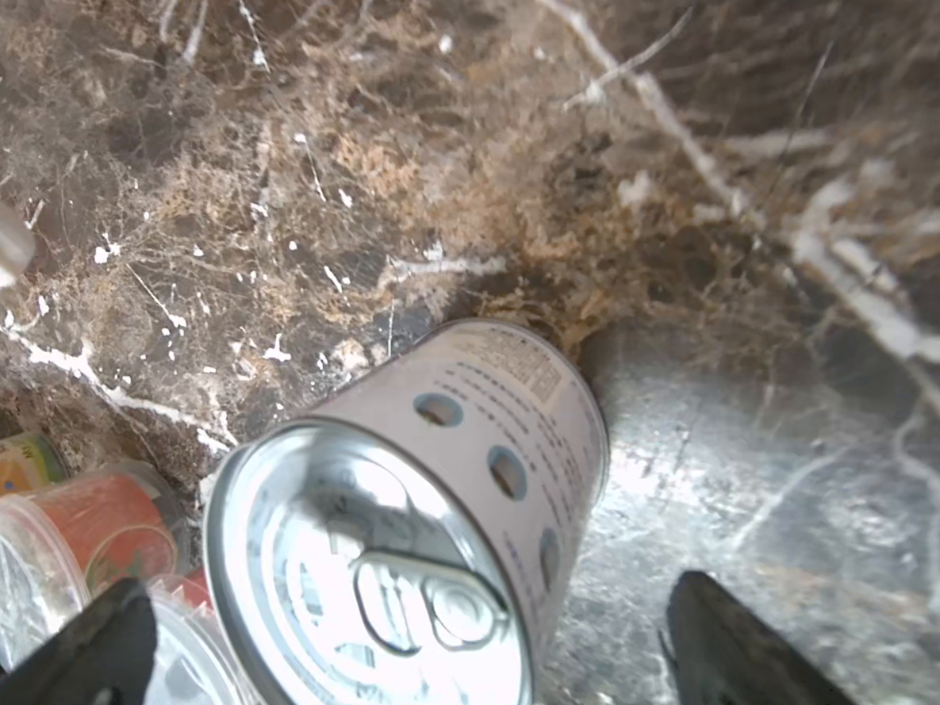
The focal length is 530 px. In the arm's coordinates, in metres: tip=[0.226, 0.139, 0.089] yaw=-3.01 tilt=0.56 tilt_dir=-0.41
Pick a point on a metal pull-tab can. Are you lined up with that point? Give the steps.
Metal pull-tab can: pixel (393, 537)
Where the gripper would land: (416, 598)
Error right in the picture: about -0.005 m
Error up in the picture: about 0.011 m
Picture right, in the arm's axes = (cos(yaw), sin(yaw)) = (cos(-3.01), sin(-3.01)) = (-0.991, -0.131)
Picture up, in the arm's axes = (-sin(yaw), cos(yaw)) = (0.131, -0.991)
Move = error right * picture right + error up * picture up = -0.005 * (-0.991, -0.131) + 0.011 * (0.131, -0.991) = (0.006, -0.010) m
New position = tip + move = (0.226, 0.139) + (0.006, -0.010) = (0.232, 0.129) m
Length of the move = sqrt(0.006^2 + (-0.010)^2) = 0.012 m
Lined up (within 0.02 m)? 0.012 < 0.02, so yes
